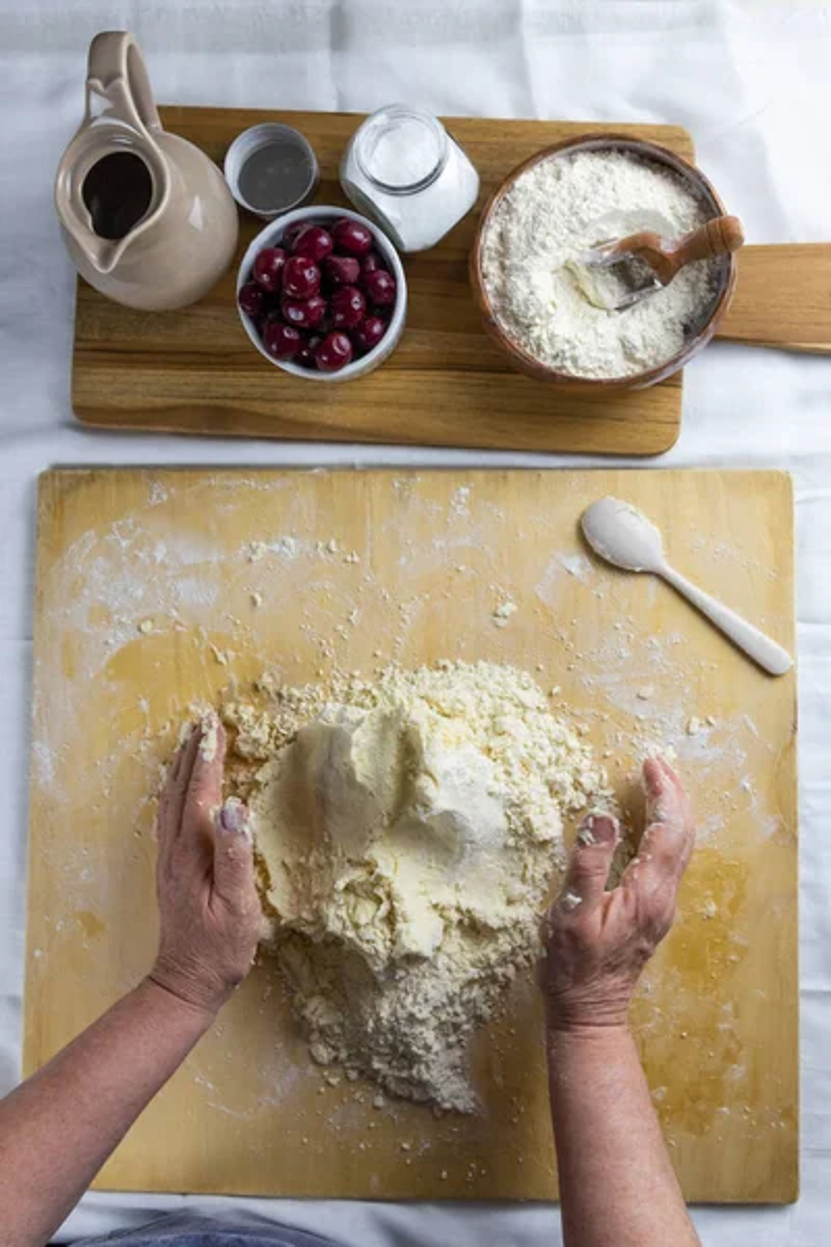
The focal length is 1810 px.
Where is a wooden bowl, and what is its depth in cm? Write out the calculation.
Pixel: (605, 381)
Edge pixels: (551, 383), (657, 144)
Span in the image = √((657 − 551)² + (383 − 144)²) = 261 px
True span ≈ 17.4 cm
Depth = focal length × true span / span in the image = 1810 × 17.4 / 261 = 120.7 cm
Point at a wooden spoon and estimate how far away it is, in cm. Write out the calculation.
Pixel: (649, 555)
Edge pixels: (588, 508), (788, 670)
Span in the image = √((788 − 588)² + (670 − 508)²) = 257 px
True span ≈ 17.9 cm
Depth = focal length × true span / span in the image = 1810 × 17.9 / 257 = 126.1 cm
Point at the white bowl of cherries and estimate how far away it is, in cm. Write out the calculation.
Pixel: (323, 294)
Edge pixels: (277, 221), (370, 370)
Span in the image = √((370 − 277)² + (370 − 221)²) = 176 px
True span ≈ 11.7 cm
Depth = focal length × true span / span in the image = 1810 × 11.7 / 176 = 120.3 cm
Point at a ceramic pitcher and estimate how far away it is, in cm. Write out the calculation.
Pixel: (140, 192)
Edge pixels: (96, 36), (173, 306)
Span in the image = √((173 − 96)² + (306 − 36)²) = 281 px
True span ≈ 18.0 cm
Depth = focal length × true span / span in the image = 1810 × 18.0 / 281 = 115.9 cm
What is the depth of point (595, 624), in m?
1.266
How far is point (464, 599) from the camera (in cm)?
126.8
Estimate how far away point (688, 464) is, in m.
1.280
